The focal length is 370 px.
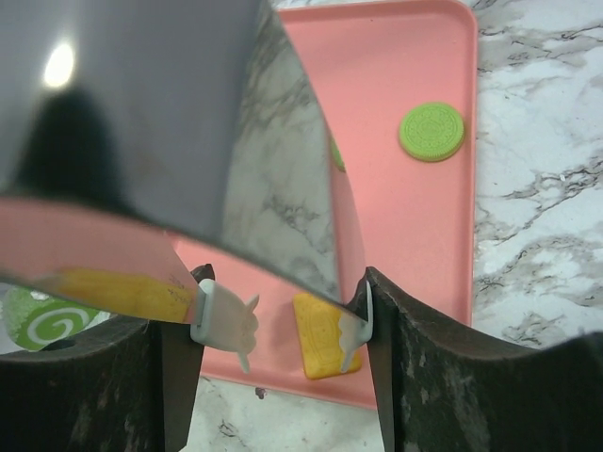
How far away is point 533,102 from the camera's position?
262mm

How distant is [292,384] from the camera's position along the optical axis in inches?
9.45

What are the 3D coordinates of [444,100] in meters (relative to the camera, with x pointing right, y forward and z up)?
(0.104, 0.274, 0.096)

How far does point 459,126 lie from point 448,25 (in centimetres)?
9.8

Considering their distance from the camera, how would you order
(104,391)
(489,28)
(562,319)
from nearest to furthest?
1. (104,391)
2. (562,319)
3. (489,28)

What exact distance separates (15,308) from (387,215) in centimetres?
26.4

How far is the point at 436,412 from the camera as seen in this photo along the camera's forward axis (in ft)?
0.226

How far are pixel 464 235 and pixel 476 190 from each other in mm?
37

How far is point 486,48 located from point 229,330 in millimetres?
289

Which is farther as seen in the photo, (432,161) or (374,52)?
(374,52)

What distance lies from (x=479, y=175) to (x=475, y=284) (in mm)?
77

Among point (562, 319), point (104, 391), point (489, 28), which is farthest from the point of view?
point (489, 28)

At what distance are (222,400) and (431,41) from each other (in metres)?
0.312

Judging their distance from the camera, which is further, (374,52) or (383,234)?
(374,52)

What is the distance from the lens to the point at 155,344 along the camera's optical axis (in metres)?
0.086

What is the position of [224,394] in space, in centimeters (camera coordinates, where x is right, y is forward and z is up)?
(-5.4, 25.1, -11.3)

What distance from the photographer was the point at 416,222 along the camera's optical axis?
0.251 metres

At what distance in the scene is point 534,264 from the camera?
0.231 m

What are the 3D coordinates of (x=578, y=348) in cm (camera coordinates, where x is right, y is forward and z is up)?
(2.7, 3.6, -1.2)

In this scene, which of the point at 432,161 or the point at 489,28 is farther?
the point at 489,28

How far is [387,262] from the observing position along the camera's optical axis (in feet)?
0.814

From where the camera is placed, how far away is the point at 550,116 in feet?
0.840

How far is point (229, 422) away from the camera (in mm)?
244
